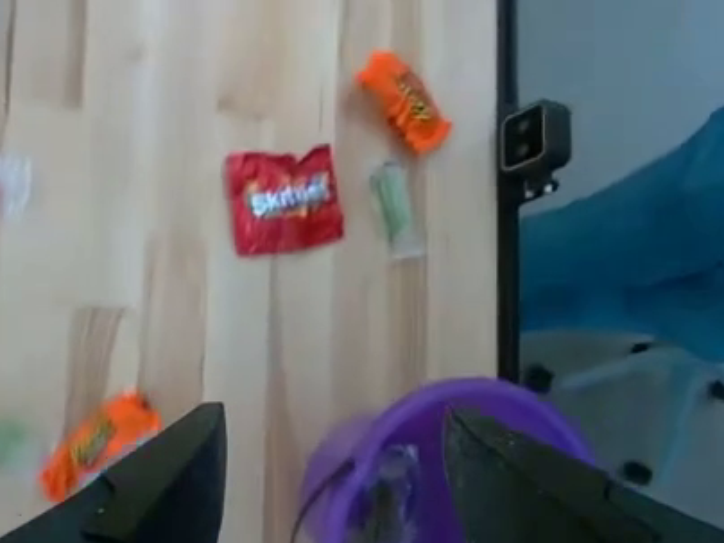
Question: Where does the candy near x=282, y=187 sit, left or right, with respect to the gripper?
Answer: left

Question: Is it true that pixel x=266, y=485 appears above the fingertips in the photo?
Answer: no

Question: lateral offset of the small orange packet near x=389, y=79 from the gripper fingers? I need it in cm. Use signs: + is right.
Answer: 6.5

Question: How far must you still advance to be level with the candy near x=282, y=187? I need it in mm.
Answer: 309

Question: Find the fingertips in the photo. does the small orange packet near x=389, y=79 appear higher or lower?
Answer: higher

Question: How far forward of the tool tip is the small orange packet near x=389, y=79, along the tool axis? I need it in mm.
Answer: 361

